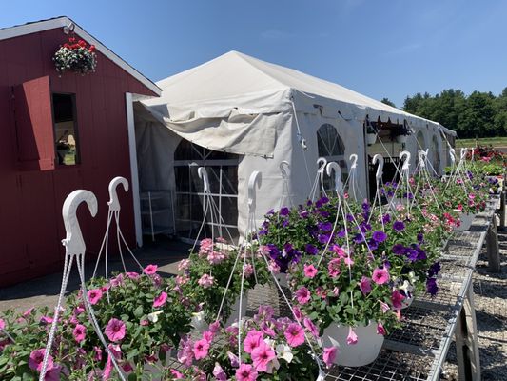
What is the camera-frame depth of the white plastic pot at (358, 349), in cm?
174.0
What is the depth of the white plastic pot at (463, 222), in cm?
413.3
